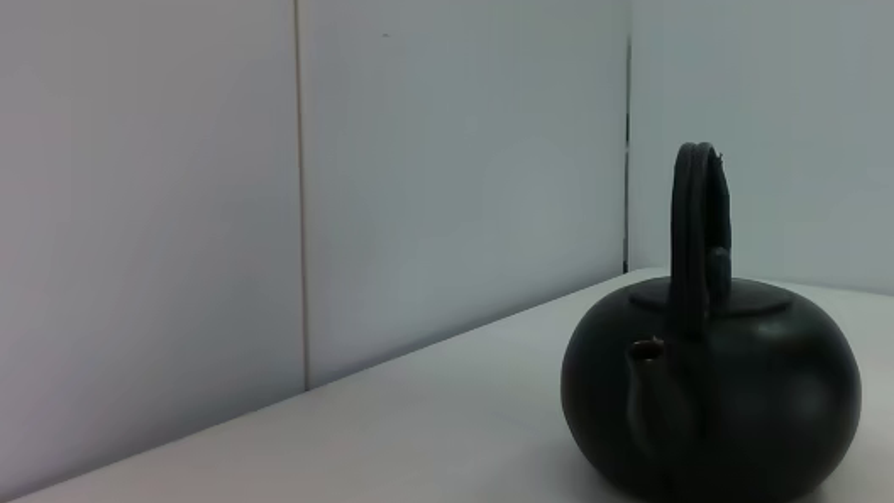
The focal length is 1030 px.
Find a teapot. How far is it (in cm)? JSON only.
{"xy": [711, 390], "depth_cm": 40.0}
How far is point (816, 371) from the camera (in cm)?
41.4
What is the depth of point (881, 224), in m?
0.850
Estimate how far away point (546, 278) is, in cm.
86.0
